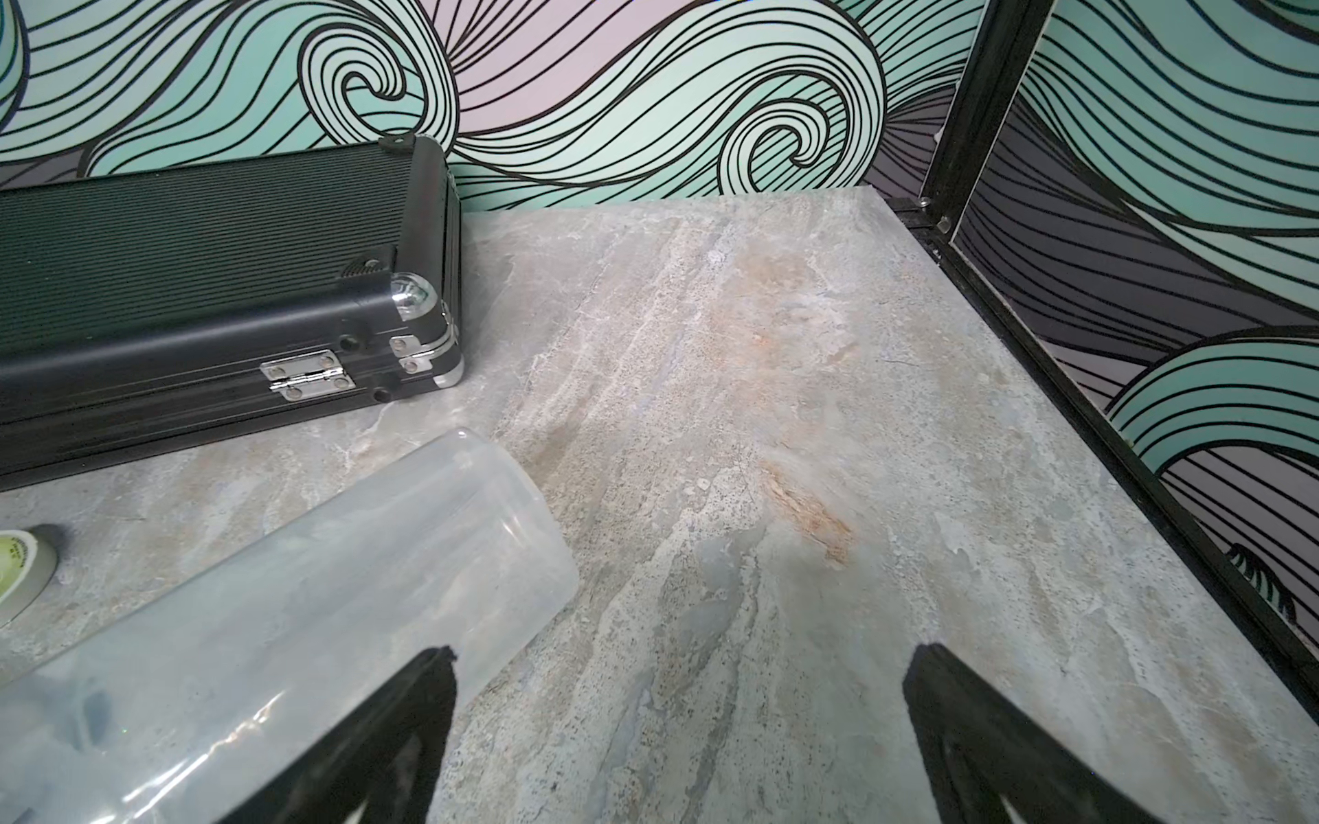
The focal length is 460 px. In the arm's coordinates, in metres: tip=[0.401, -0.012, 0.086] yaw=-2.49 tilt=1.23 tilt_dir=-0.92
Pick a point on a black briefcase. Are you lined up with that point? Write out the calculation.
Black briefcase: pixel (227, 299)
Where the gripper would land if lowered straight down: (670, 757)
Error right in the picture ~ -0.212 m
Error up in the picture ~ 0.153 m
Picture right, in the arm's axes = (cos(yaw), sin(yaw)) = (cos(-2.49), sin(-2.49)) = (-0.795, -0.606)
Picture up, in the arm's axes = (-sin(yaw), cos(yaw)) = (0.606, -0.795)
Move = error right * picture right + error up * picture up = -0.212 * (-0.795, -0.606) + 0.153 * (0.606, -0.795) = (0.261, 0.007) m
New position = tip + move = (0.401, -0.012) + (0.261, 0.007) = (0.662, -0.005) m
Distance to move = sqrt(0.261**2 + 0.007**2) = 0.261 m
Lined up (within 0.02 m)? 0.261 >= 0.02, so no
